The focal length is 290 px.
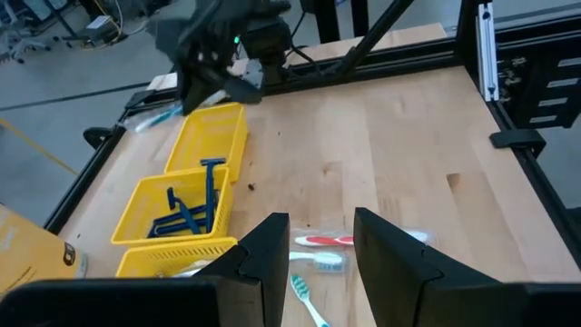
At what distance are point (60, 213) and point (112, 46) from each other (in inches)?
161.51

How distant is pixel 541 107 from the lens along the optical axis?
57.9 cm

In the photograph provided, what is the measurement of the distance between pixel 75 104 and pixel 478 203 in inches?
140.83

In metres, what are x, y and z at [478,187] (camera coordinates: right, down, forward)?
(0.240, 0.027, 0.376)

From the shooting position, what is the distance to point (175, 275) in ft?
1.230

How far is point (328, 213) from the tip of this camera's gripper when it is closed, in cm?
30.1

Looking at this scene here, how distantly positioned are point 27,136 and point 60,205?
9.816 feet

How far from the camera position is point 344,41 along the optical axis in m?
0.696

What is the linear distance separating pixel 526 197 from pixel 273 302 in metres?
0.401

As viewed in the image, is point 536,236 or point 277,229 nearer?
point 277,229

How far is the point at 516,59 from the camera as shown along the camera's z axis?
52.4cm

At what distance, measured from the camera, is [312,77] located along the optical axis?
597 millimetres

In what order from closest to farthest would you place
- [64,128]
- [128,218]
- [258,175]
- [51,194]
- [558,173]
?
[128,218] < [258,175] < [558,173] < [51,194] < [64,128]

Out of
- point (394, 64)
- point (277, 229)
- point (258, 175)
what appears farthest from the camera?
point (394, 64)

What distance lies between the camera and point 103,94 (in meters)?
2.901

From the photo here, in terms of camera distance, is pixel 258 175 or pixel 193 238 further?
pixel 258 175

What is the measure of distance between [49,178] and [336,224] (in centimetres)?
258.3

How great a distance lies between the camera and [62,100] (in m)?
3.051

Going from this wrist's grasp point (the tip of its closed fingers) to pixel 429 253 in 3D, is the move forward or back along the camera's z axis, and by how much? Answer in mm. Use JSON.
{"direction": "back", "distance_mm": 39}

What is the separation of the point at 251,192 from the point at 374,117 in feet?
0.799

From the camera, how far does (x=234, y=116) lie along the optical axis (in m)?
0.540

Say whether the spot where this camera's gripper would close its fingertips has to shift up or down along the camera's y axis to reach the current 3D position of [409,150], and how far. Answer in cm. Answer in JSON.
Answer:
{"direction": "up", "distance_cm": 4.4}

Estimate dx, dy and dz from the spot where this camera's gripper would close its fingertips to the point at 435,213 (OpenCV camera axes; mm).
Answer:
(169, 39, 258)

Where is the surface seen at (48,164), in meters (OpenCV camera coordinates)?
(-1.928, -0.015, 2.294)

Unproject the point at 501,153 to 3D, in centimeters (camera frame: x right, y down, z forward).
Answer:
(28.7, -1.9, 40.0)

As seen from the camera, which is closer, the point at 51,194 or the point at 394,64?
the point at 394,64

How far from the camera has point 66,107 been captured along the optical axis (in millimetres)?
2902
